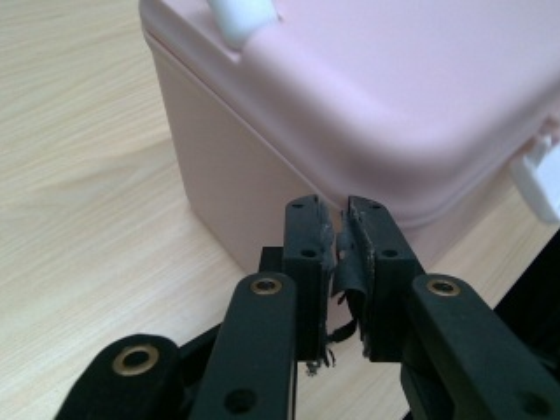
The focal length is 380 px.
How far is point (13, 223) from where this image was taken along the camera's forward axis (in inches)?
9.93

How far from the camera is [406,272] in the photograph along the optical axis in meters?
0.08

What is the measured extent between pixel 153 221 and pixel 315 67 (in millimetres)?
194

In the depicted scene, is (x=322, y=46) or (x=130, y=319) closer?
(x=322, y=46)

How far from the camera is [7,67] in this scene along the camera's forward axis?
352 millimetres

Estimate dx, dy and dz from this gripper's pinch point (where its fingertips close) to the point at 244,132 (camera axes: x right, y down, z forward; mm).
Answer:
(-28, -35, 20)

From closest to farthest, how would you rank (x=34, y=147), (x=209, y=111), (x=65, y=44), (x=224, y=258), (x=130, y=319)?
(x=209, y=111), (x=130, y=319), (x=224, y=258), (x=34, y=147), (x=65, y=44)

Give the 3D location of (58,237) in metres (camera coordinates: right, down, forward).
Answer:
(-0.140, 0.017, 0.247)

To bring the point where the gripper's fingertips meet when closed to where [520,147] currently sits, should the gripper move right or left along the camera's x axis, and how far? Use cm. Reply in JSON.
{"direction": "right", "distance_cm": 7.5}

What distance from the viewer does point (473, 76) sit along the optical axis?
97 millimetres

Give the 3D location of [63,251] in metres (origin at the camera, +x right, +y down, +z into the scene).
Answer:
(-0.133, 0.025, 0.242)

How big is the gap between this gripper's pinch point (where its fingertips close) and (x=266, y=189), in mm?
48

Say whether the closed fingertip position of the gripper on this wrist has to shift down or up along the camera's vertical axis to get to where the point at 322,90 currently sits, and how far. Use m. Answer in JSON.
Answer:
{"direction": "up", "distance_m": 0.039}

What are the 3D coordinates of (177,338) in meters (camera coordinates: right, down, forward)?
(-0.056, 0.071, 0.212)

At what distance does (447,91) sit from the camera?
4.04 inches

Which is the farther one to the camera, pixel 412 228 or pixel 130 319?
pixel 130 319

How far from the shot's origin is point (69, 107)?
323mm

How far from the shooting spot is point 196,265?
240 millimetres

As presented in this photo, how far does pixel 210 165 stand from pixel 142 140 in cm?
14.1

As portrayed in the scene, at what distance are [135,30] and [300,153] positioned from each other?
37.7 centimetres

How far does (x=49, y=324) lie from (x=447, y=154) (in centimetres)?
21.9

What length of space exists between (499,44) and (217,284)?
7.34 inches

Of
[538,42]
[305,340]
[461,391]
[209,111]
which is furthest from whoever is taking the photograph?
[209,111]

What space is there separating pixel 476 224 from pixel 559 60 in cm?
16.0

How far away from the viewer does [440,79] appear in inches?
3.81

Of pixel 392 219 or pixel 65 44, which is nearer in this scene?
pixel 392 219

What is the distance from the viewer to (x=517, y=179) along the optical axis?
0.492 ft
